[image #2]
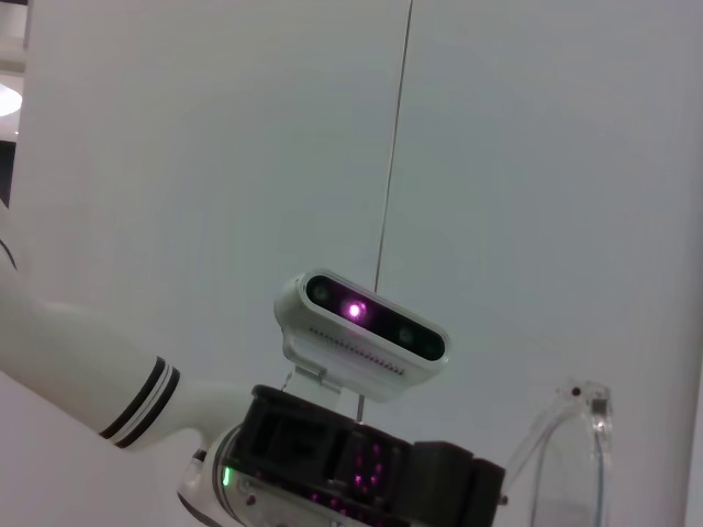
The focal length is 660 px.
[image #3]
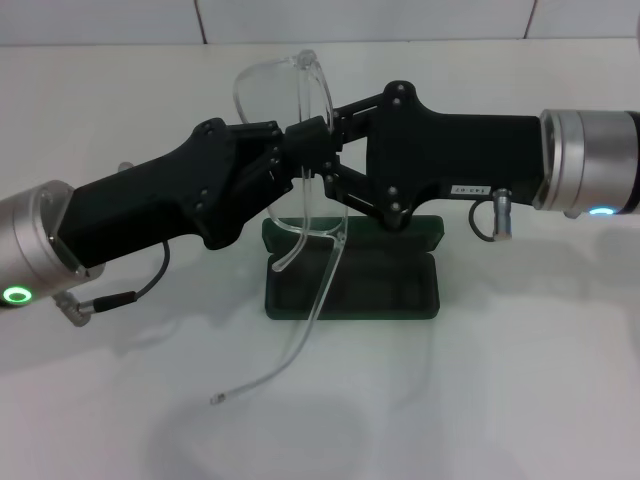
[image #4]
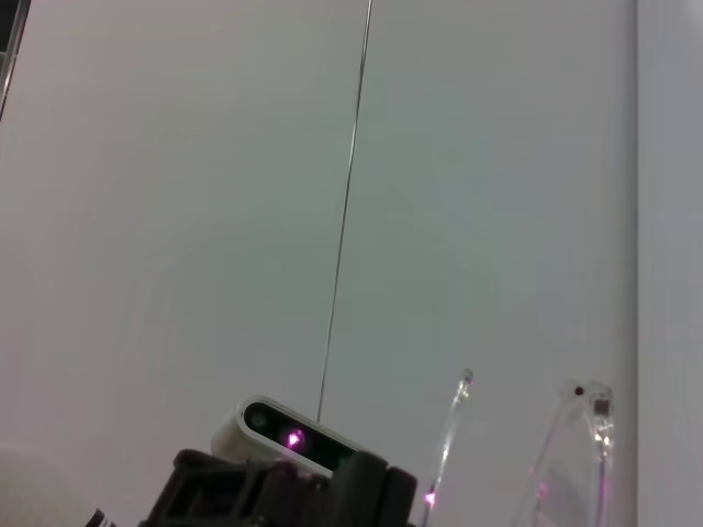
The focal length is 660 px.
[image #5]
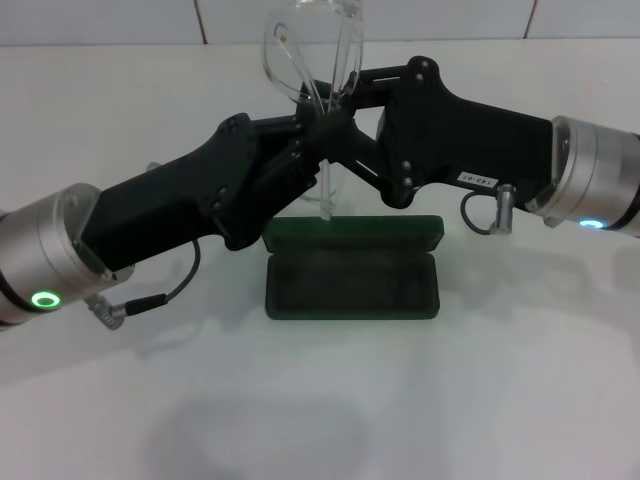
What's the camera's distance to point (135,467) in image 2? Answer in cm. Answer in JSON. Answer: {"value_cm": 63.9}
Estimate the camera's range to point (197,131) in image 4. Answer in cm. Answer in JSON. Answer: {"value_cm": 69.6}
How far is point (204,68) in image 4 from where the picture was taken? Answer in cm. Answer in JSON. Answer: {"value_cm": 71.1}
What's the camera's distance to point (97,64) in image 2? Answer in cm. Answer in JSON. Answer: {"value_cm": 64.3}
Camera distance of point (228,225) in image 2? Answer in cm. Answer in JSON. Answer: {"value_cm": 64.0}
